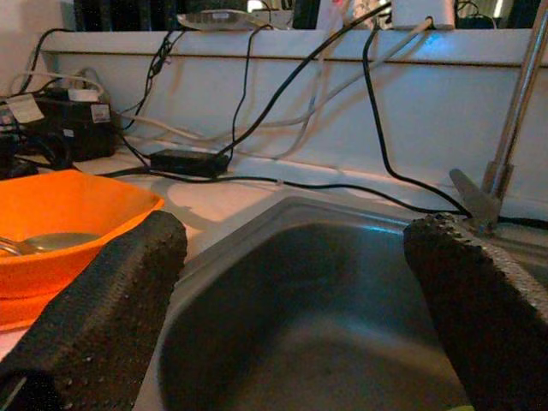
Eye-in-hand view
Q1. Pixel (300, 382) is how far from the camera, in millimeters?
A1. 416

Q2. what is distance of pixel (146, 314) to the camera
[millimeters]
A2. 72

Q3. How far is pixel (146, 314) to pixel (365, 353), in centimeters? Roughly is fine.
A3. 44

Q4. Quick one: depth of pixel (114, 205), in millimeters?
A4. 335

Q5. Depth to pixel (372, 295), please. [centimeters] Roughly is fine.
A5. 46

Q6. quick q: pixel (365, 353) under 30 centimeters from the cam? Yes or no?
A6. No.

